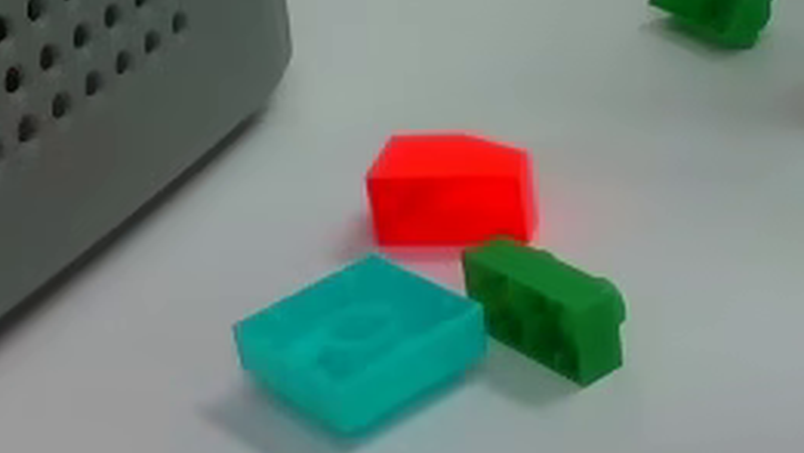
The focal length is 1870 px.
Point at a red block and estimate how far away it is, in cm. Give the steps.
Location: (442, 186)
Edge pixels: (368, 191), (531, 191)
Apparent size = 531 − 368 = 163 px
Actual size ≈ 3.3 cm
Distance from the camera = focal length × actual size / apparent size = 1870 × 3.3 / 163 = 37.9 cm
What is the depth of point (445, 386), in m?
0.326
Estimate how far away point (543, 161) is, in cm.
40.2
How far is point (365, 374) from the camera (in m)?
0.312
